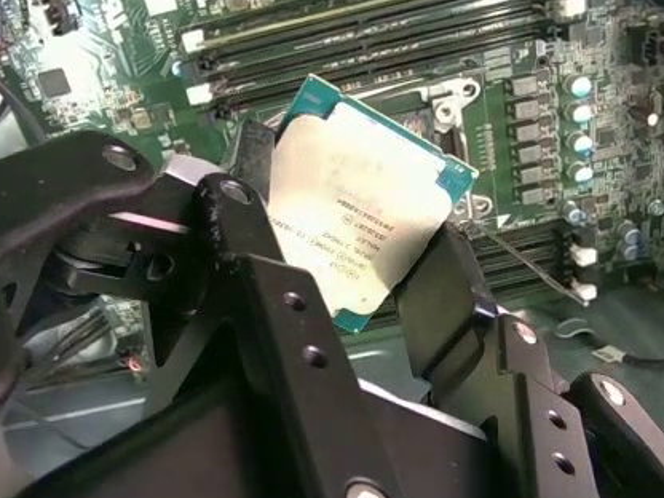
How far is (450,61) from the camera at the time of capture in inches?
10.45

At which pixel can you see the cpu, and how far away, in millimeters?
(363, 203), 144 millimeters

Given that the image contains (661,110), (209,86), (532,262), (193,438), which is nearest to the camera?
(193,438)

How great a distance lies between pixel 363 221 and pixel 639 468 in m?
0.07

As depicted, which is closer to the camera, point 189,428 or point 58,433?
point 189,428

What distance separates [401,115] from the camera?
0.27 meters

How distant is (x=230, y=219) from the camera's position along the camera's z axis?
102 millimetres

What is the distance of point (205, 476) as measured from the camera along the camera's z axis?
0.07 meters

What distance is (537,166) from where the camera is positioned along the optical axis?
0.29 meters

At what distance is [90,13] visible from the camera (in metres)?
0.24

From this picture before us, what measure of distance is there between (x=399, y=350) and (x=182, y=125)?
15.4 cm

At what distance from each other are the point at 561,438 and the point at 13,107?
24.4 cm

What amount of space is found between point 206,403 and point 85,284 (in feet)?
0.12

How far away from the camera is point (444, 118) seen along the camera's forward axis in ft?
0.90

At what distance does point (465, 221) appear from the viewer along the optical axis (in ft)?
0.99

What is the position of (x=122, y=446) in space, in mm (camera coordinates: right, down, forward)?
(-22, 20, 65)

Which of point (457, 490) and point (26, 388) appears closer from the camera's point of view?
point (457, 490)

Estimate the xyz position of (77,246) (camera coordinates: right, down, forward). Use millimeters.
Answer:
(-41, 0, 99)
